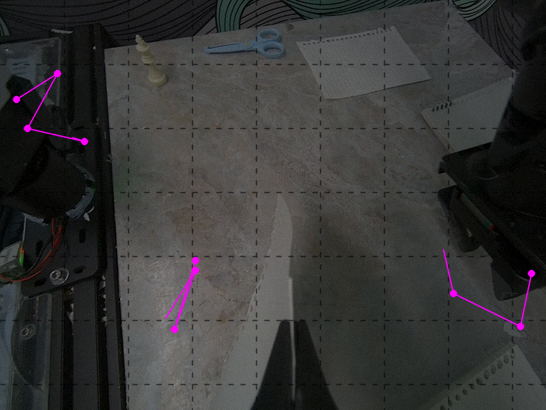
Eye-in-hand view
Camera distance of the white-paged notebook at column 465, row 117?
377 millimetres.
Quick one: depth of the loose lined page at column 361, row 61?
418 millimetres.
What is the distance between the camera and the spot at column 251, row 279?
266 millimetres.
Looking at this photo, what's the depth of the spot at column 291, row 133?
348 millimetres.
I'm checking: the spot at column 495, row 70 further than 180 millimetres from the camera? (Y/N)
Y.
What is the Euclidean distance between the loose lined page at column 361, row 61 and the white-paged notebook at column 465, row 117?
204 millimetres.
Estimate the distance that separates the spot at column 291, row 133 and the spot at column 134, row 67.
273 millimetres.
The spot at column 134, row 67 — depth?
383 millimetres.
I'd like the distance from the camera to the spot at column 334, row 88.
387 millimetres.
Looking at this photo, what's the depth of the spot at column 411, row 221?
300 millimetres.
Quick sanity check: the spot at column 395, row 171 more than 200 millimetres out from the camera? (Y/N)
Y.
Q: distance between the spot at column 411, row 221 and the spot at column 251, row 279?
221 millimetres.
